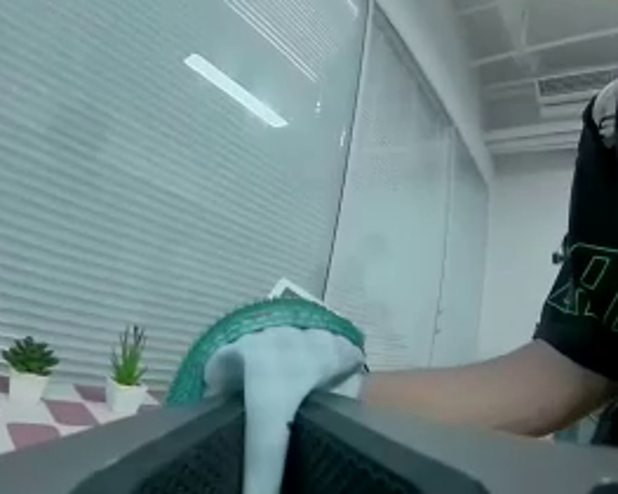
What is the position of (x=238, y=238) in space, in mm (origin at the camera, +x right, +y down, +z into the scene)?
(-166, -18, 829)

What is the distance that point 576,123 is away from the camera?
241.2cm

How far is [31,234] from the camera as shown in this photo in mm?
474

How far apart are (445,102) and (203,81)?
1.751m

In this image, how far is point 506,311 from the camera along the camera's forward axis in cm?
269.2

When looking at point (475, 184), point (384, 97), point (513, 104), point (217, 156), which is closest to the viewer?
point (217, 156)

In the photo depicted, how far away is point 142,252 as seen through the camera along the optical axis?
638 millimetres

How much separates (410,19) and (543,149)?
1.834 metres

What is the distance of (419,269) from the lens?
66.84 inches

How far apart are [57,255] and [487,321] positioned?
9.639 ft

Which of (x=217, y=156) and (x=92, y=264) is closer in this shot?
(x=92, y=264)

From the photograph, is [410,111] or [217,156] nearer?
[217,156]

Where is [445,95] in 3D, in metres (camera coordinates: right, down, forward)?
(0.853, -0.907, 2.015)

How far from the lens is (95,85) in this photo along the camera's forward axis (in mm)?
536

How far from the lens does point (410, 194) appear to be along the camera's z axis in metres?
1.593

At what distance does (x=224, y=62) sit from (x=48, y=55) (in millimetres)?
412

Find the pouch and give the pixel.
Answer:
(259, 379)

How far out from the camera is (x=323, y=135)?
1073 millimetres
